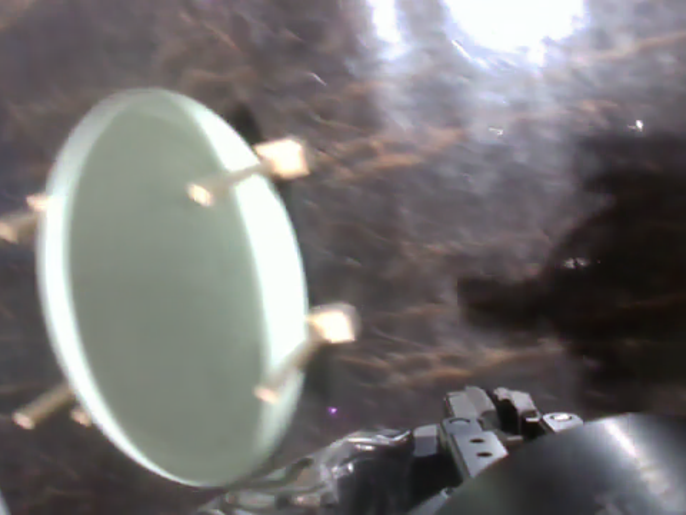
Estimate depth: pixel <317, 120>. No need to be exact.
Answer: 0.41 m
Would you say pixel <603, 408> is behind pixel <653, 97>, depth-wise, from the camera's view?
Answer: Yes
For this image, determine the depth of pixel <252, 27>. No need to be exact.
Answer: 0.41 m
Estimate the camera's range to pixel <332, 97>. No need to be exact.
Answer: 0.41 m
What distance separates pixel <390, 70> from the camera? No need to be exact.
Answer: 0.39 m
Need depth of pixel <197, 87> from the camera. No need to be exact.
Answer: 0.43 m
